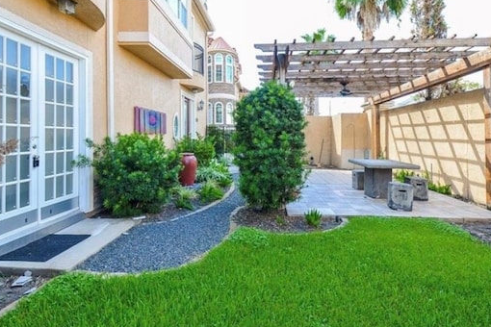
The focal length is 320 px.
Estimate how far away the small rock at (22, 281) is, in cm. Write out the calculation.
Edge pixels: (11, 286), (30, 276)
Physical size ≈ 24.3 cm
Apparent size = √((30 - 11)² + (286 - 276)²) = 21 px
Depth = focal length · physical size / apparent size = 320 · 24.3 / 21 = 370.3 cm
